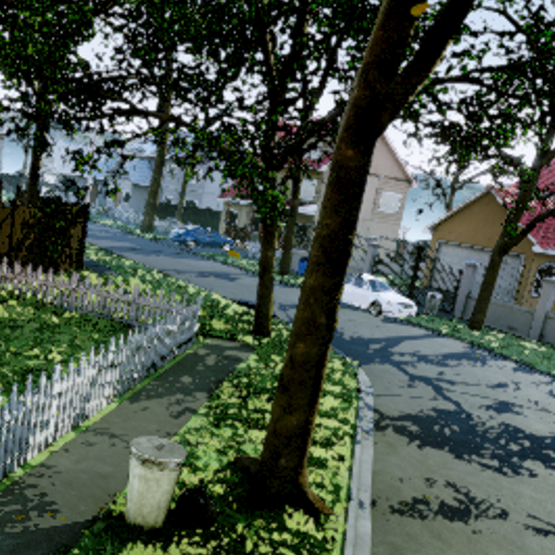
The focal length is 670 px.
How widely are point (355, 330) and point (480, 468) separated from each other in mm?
11857

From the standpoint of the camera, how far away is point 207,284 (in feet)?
94.7

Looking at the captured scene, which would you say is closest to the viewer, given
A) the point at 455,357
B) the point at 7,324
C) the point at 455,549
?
the point at 455,549

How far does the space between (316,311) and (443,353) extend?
15.1m

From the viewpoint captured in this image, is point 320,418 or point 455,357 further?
point 455,357

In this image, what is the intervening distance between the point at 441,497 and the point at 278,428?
3.35 meters

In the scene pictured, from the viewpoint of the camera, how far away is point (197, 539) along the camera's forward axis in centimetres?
736

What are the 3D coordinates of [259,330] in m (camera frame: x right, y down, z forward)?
(-0.61, 1.60, 19.38)

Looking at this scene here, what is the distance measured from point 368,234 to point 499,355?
2602 cm

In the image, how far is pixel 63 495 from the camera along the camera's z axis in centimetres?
763

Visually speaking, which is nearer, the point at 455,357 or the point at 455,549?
the point at 455,549

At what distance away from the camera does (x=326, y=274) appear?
813cm

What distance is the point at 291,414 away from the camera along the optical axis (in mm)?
8476

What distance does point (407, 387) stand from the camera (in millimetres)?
17045

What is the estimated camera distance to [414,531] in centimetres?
907

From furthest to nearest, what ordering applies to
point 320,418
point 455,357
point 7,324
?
point 455,357 → point 7,324 → point 320,418

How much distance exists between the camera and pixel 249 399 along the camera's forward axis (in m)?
13.1

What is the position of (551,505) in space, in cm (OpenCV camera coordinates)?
(417, 361, 1099)

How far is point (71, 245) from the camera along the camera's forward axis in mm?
24677

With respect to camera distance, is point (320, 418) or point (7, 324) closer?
point (320, 418)

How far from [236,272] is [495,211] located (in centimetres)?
1308

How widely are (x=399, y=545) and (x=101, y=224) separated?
4836cm

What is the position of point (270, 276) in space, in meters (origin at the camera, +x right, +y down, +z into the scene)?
(-0.32, 0.04, 19.46)
